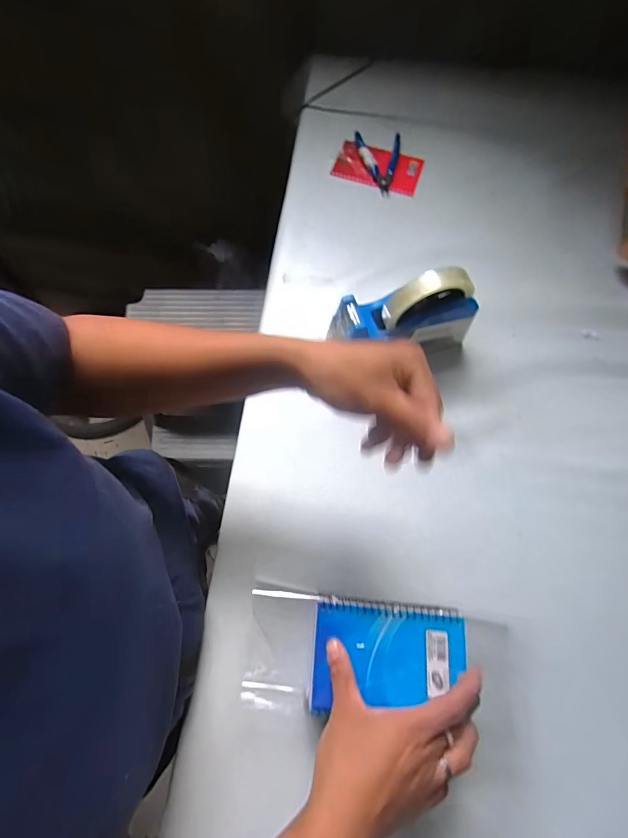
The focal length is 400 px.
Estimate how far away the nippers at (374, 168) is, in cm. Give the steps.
Endpoints: (355, 131), (385, 196)
Actual span: about 11.0 cm
Span in pixels = sqrt((385 - 355)^2 + (196 - 131)^2) = 72 px
Distance = focal length * actual span / span in pixels = 400 * 11.0 / 72 = 61.1 cm
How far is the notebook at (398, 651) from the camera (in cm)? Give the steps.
Endpoints: (312, 658), (467, 658)
Actual span: about 13.4 cm
Span in pixels = 467 - 312 = 155 px
Distance = focal length * actual span / span in pixels = 400 * 13.4 / 155 = 34.6 cm
